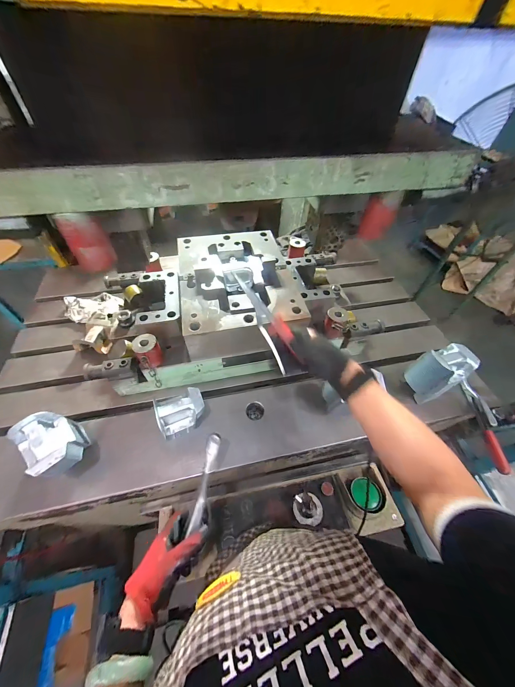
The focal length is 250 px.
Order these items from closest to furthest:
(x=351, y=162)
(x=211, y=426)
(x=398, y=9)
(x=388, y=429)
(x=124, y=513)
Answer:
(x=398, y=9), (x=351, y=162), (x=388, y=429), (x=211, y=426), (x=124, y=513)

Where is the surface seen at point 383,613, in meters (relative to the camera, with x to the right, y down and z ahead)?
(0.092, 0.198, 0.184)

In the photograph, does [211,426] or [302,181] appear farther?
[211,426]

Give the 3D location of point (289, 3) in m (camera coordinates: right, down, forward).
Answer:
(0.019, -0.202, 0.150)

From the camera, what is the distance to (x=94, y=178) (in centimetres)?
27.3

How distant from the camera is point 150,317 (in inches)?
22.89

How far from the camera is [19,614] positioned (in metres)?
0.558

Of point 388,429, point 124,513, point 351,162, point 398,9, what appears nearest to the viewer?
point 398,9

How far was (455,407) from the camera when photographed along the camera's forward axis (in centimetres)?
69.8

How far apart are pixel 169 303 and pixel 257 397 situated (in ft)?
1.029

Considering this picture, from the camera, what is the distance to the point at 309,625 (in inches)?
7.70

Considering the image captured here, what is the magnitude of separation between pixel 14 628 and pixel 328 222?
42.95 inches

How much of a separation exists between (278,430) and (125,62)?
658mm

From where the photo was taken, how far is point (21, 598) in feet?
1.903

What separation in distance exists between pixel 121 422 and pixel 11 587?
0.440 metres

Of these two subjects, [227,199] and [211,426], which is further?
[211,426]

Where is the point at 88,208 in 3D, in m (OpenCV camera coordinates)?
(-0.197, -0.158, 0.293)

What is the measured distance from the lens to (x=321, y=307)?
2.165ft

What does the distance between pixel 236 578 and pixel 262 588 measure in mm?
38

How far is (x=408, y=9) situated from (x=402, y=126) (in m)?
0.294

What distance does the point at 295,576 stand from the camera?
0.232m

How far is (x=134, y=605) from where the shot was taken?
0.334m

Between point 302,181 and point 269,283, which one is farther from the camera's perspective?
point 269,283
